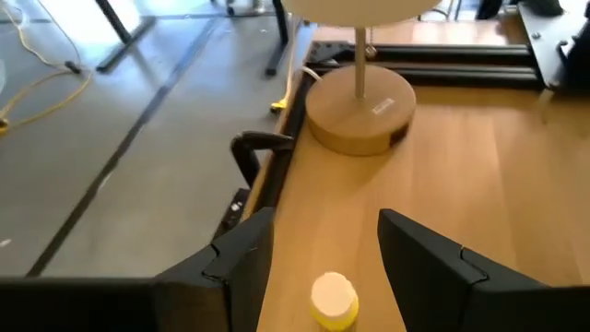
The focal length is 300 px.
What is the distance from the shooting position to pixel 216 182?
57.56 inches

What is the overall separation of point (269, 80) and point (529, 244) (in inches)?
69.83

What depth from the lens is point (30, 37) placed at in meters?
2.729

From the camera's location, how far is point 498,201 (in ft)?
1.019

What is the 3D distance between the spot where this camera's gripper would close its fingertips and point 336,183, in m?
0.245

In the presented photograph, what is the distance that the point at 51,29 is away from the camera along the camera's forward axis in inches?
109.23

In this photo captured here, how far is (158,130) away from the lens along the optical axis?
5.723 ft

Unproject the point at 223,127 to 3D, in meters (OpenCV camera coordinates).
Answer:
(-0.419, -0.234, 1.687)

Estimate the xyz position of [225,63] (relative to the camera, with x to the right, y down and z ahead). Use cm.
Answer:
(-50.5, -73.8, 207.6)

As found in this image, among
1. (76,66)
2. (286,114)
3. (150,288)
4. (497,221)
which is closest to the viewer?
(150,288)

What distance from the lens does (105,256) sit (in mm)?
1293

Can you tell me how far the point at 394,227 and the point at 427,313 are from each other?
24 millimetres

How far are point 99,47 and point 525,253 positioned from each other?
3057 mm

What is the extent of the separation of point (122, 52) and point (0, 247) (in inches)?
63.67

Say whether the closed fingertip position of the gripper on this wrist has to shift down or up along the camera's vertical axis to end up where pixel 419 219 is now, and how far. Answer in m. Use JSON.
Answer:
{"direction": "down", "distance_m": 0.034}

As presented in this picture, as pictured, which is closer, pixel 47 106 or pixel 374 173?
pixel 374 173

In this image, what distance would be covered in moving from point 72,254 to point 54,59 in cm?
196.6

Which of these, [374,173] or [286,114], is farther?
[286,114]

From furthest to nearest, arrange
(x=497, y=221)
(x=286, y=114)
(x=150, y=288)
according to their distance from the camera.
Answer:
(x=286, y=114)
(x=497, y=221)
(x=150, y=288)

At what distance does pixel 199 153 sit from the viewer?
62.61 inches

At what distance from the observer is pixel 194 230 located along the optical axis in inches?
51.84

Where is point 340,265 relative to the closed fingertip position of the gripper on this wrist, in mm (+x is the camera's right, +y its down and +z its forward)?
(32, 76, 186)

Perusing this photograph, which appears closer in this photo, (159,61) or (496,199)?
(496,199)

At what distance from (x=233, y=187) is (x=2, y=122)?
1793 millimetres

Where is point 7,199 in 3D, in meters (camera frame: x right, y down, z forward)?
(-1.546, 0.163, 1.576)

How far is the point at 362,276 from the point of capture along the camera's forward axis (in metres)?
0.286

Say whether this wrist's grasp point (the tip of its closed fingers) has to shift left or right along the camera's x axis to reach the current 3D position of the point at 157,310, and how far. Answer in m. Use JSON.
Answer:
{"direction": "left", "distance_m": 0.027}
